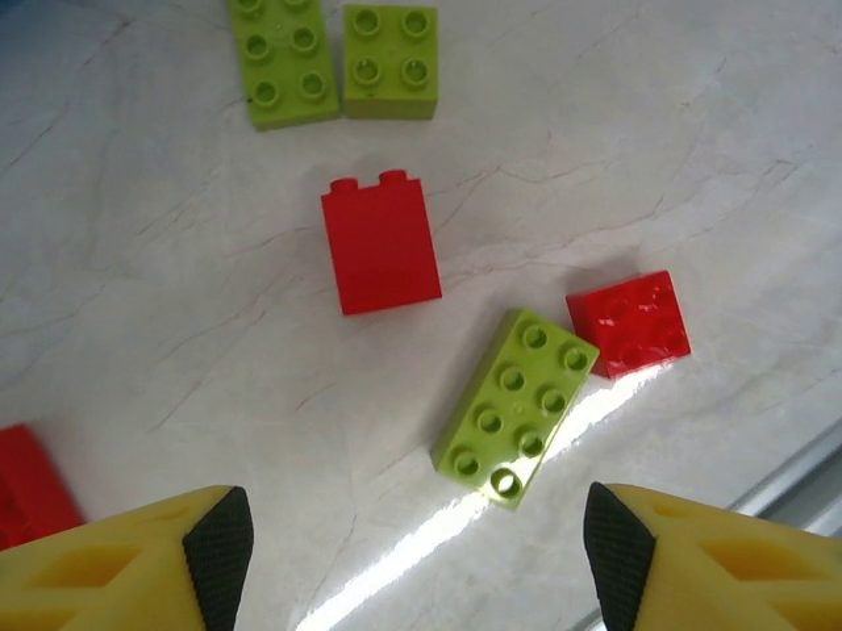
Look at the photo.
Suppose I rotate this shot 90° counterclockwise to make it portrait. Will the long green brick @ (x=279, y=33) sit higher or lower in the frame than the red lego @ (x=36, y=505)? higher
If someone viewed this photo upside down, would the red lego @ (x=36, y=505) look higher than the long green brick @ (x=279, y=33) to them? yes
Sliding the red lego @ (x=36, y=505) straight sideways out of the frame, which way is the shorter trip, right or left? left
Cutting away the image from the top down, is the red block @ (x=378, y=226) gone before the long green brick @ (x=279, y=33)? no
